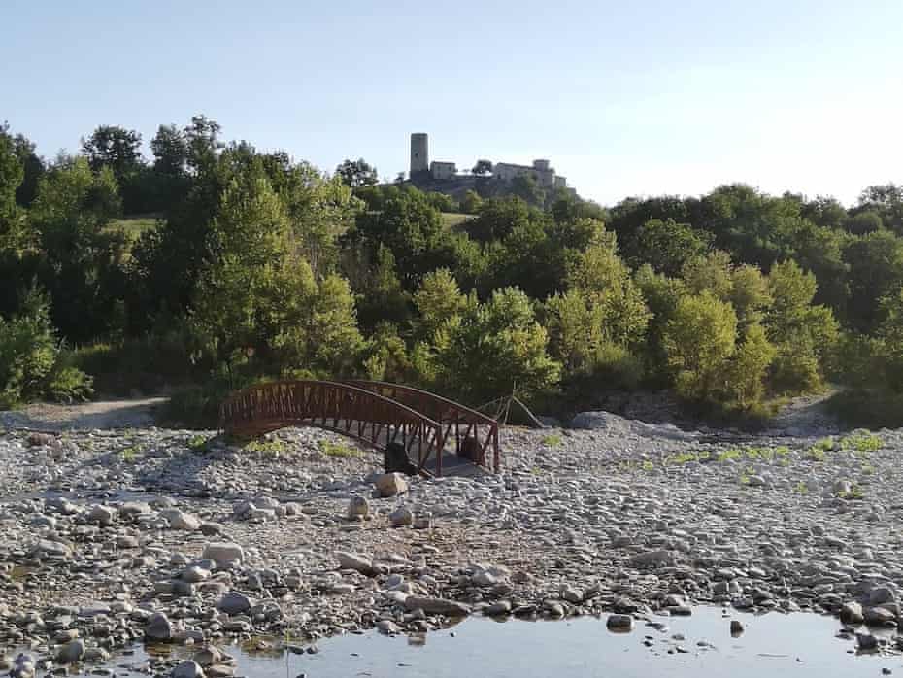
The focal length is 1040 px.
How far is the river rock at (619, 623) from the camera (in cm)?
1393.8
